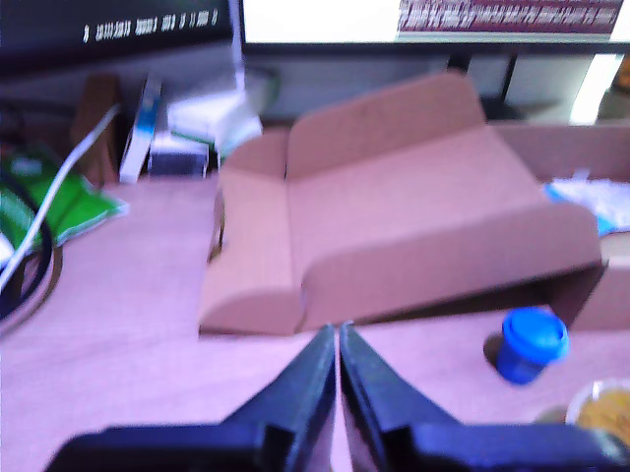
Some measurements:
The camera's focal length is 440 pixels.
What's the camera depth reading for the surface at (191, 73)?
1: 7 inches
2: 20 inches
3: 12 inches
Answer:
2
whats closer to the camera the blue jar at (531, 344) or the box wall at (566, 147)
1: the box wall
2: the blue jar
Answer:
2
Q: distance between the box wall at (566, 147) and the blue jar at (531, 344)?
1: 17 inches
2: 11 inches
Answer:
2
Range to the surface at (33, 437)?
1: 10 inches
2: 6 inches
Answer:
1
Seen from the camera, which is farther off, the surface at (296, 73) or the surface at (123, 49)?
1: the surface at (123, 49)
2: the surface at (296, 73)
Answer:
2
Need depth of the surface at (54, 282) from the camera.
1: 7 inches
2: 13 inches
Answer:
2
What distance is there between the surface at (33, 437) and the surface at (191, 73)?
1: 5 inches
2: 3 inches
3: 16 inches
4: 9 inches
Answer:
3
